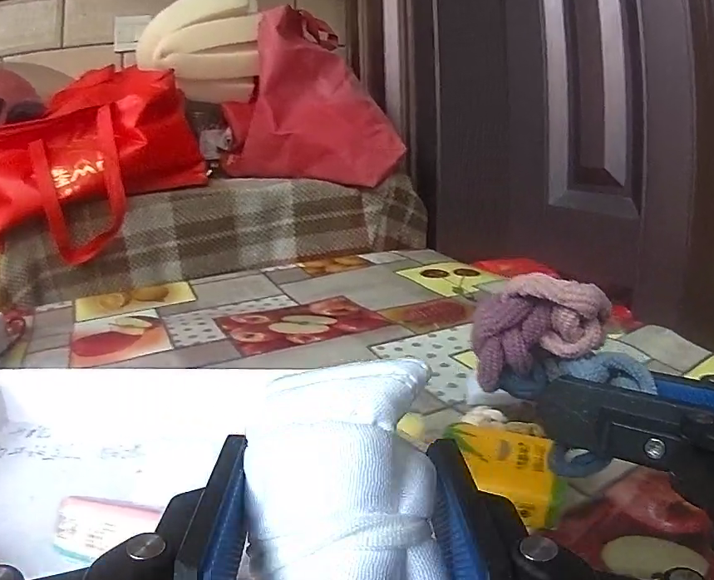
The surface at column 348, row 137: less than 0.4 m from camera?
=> No.
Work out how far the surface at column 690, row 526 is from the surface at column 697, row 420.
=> ~18.3 cm.
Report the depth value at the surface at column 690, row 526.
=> ~21.3 cm.
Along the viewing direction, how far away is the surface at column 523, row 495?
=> ~22.7 cm.
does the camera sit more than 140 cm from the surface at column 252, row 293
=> No.
